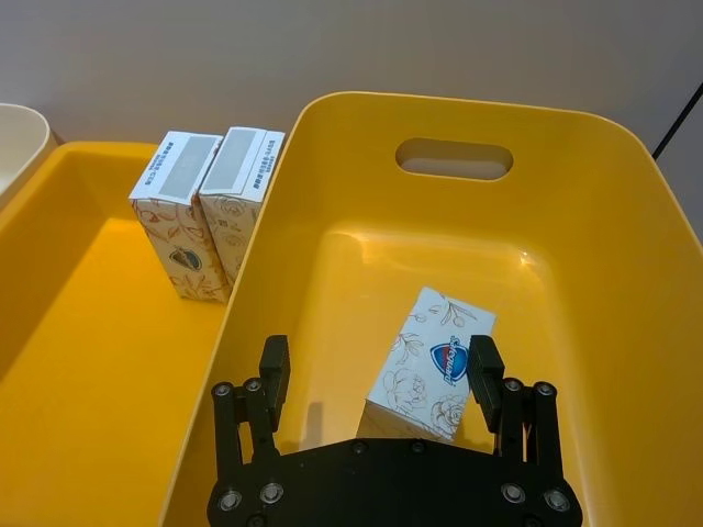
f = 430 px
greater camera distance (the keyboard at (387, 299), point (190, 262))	not in the image
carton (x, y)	(434, 361)
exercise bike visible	0
